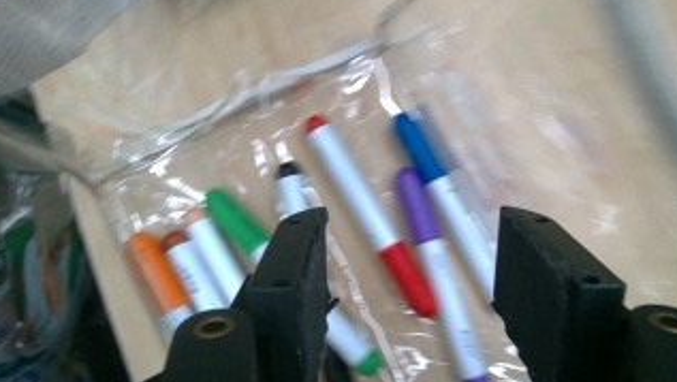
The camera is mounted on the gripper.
Operator: Judge whether the spot at pixel x=144, y=259 lies more than 20 cm away from the camera. Format: JSON
Robot: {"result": true}
Operator: Depth to the spot at pixel x=669, y=65, please. Answer in cm. Format: JSON
Robot: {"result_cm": 31.9}
Operator: What's the distance to the spot at pixel x=259, y=169 from the camera position (cm)? Format: JSON
Robot: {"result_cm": 28.3}
Operator: Is the spot at pixel x=626, y=141 more distant from the camera than 13 cm? Format: JSON
Robot: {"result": true}
Operator: How far does the spot at pixel x=391, y=161 lie from the point of view of this shot (cm)? Format: JSON
Robot: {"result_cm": 28.9}
Operator: What's the distance to the spot at pixel x=52, y=107 from the camera position (cm)? Format: JSON
Robot: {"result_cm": 28.4}
